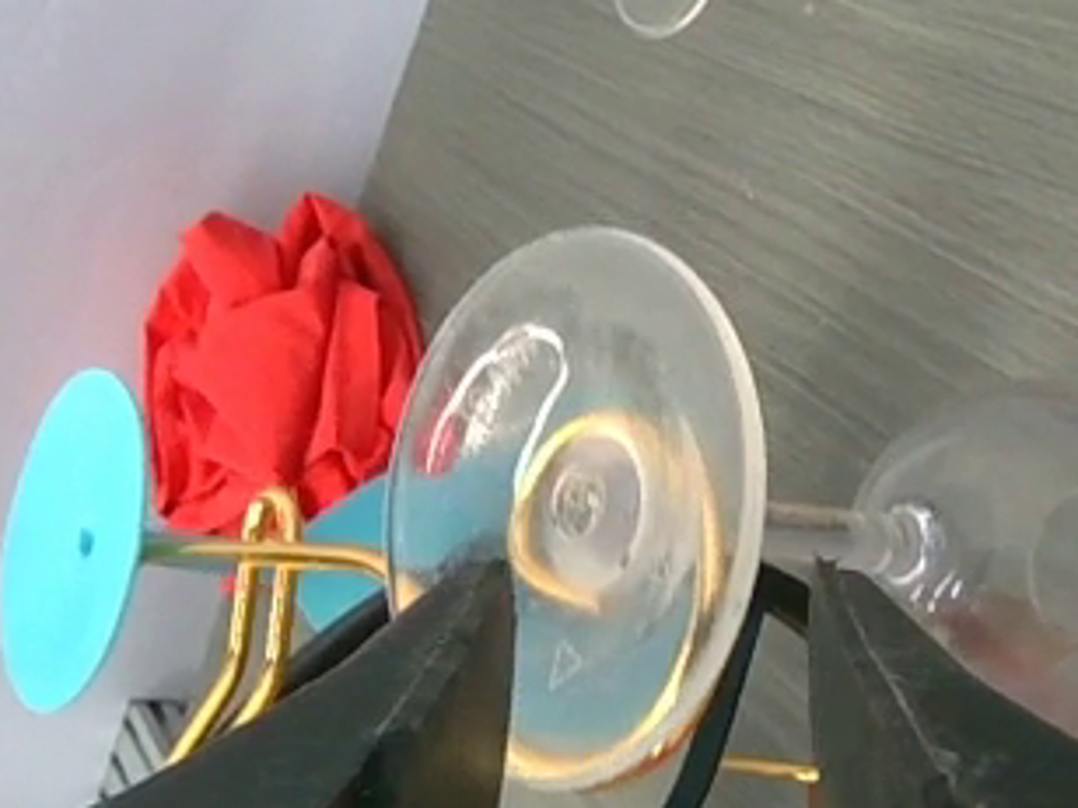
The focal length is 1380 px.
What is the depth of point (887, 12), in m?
0.49
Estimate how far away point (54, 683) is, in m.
0.30
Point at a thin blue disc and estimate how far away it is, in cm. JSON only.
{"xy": [71, 554], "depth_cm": 30.3}
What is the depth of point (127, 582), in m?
0.28
